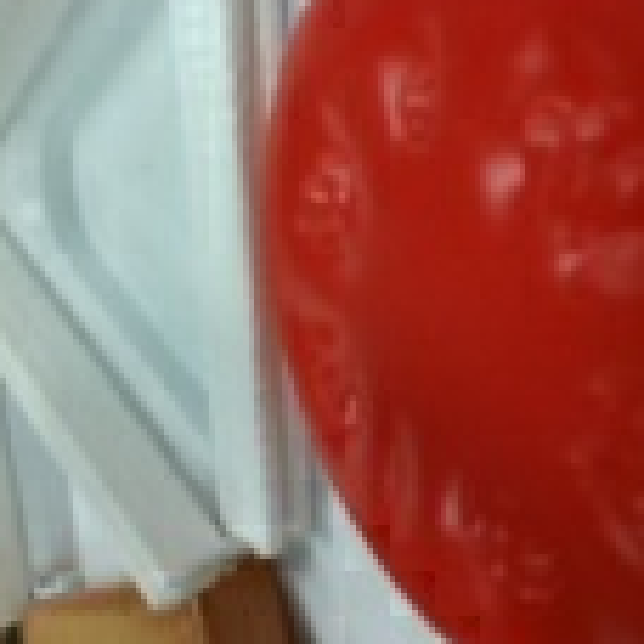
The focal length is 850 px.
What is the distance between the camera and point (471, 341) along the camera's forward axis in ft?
0.216

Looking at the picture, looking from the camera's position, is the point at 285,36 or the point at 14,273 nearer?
the point at 285,36

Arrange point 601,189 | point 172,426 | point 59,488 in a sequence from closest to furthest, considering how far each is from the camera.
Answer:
point 601,189
point 172,426
point 59,488

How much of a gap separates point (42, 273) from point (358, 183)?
7.6cm

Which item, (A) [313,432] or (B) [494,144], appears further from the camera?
(A) [313,432]

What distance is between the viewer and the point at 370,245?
0.077 m

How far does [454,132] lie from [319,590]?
0.073m

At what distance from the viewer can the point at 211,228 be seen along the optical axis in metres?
0.099

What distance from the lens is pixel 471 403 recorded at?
68mm

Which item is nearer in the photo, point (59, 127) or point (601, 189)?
point (601, 189)

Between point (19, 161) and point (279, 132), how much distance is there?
6.8 cm

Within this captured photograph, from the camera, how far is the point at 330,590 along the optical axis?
0.113 m

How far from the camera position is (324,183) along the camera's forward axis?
0.267ft

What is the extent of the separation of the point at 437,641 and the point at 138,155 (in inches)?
3.02

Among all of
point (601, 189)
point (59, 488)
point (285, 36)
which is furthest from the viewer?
point (59, 488)

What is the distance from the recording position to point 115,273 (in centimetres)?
13.5

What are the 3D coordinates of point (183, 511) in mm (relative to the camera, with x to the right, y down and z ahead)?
(-18, 25, 113)

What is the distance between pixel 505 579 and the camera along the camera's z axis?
6.9cm

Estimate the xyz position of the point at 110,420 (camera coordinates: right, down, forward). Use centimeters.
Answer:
(-2.9, 1.4, 12.0)

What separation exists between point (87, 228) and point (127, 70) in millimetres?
29

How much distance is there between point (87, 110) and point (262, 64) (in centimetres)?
4.8

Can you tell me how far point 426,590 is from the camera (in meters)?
0.080

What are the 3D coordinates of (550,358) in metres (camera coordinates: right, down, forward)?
(0.016, 0.003, 0.059)
